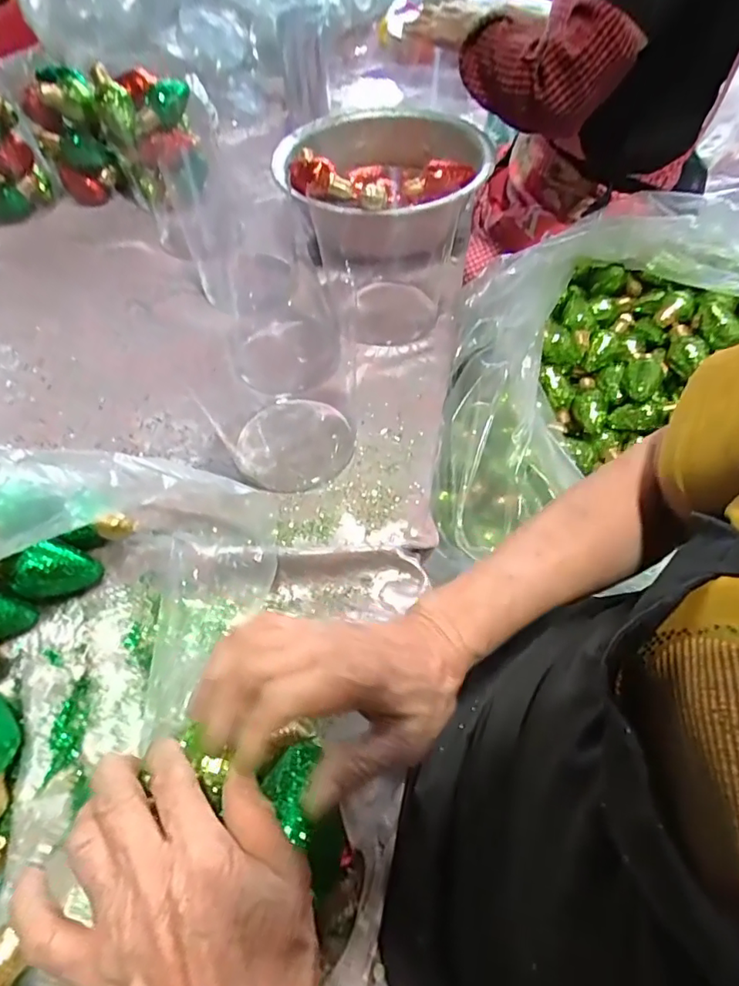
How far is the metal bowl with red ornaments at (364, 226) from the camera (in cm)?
73.5
